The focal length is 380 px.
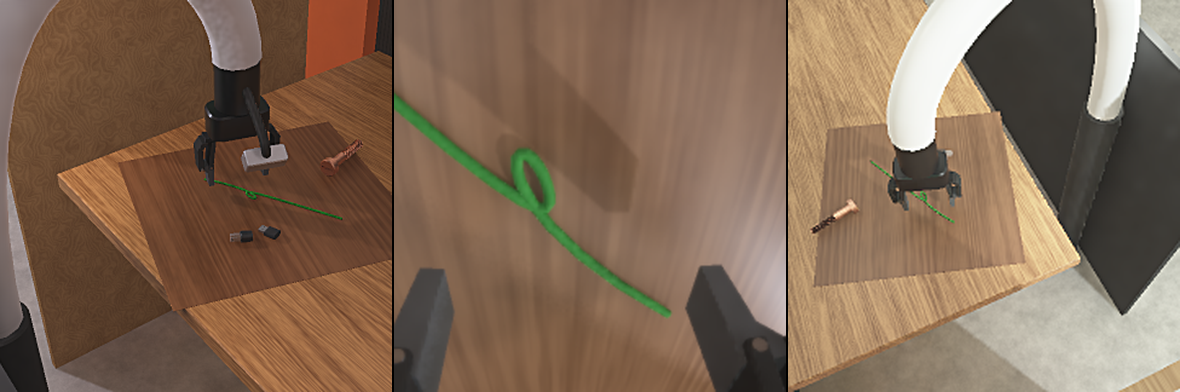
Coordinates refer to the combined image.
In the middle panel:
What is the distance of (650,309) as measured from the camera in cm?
15.8

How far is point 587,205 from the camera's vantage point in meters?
0.125

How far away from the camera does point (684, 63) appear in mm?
102

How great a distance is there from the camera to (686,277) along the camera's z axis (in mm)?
150

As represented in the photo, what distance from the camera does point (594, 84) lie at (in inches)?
4.06

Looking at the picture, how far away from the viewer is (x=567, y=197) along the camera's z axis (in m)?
0.123

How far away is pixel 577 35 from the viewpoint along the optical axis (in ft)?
0.312

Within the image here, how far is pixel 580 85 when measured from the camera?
10.3 cm
